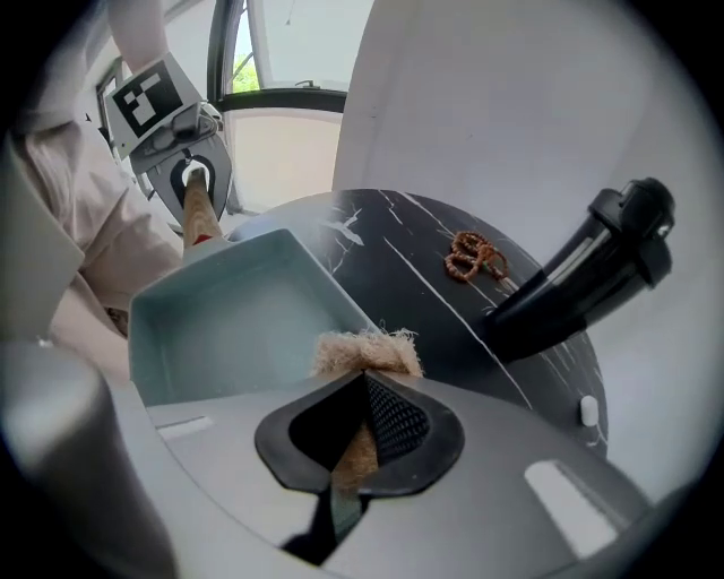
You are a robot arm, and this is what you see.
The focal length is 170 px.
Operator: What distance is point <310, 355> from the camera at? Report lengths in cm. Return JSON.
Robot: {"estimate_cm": 12.2}
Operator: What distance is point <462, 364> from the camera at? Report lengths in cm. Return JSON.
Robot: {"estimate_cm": 14.3}
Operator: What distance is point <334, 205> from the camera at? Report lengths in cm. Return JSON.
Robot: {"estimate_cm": 26.3}
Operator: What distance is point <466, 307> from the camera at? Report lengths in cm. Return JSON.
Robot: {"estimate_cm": 18.9}
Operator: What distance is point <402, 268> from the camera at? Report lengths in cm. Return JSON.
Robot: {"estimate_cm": 20.4}
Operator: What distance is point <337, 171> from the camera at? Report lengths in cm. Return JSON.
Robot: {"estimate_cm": 56.4}
